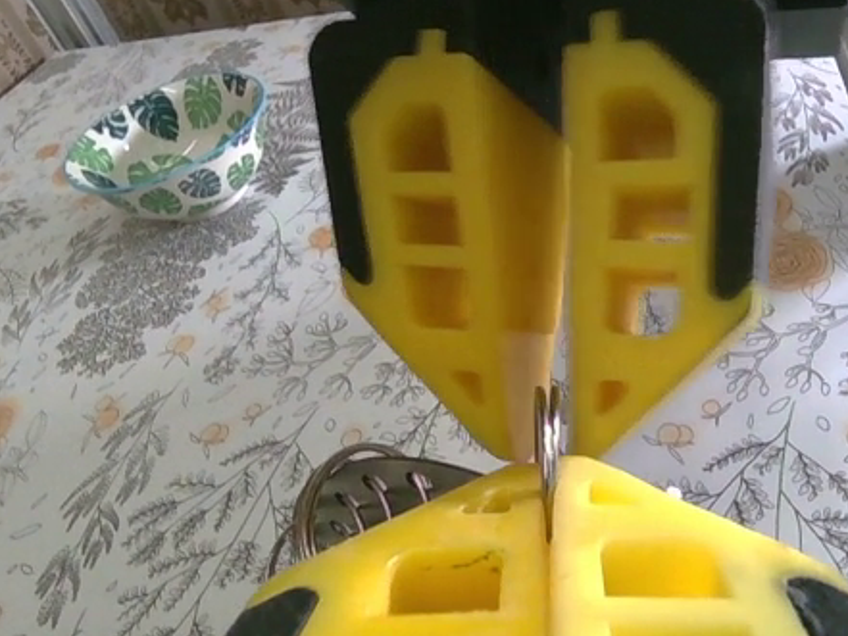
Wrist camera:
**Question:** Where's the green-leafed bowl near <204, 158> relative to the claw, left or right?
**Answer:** Should be left.

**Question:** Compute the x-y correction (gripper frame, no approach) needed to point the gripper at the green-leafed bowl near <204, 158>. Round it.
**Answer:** Move 0.19 m to the left and 0.08 m down.

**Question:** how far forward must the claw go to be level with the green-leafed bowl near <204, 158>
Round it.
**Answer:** I'd say 0.32 m.

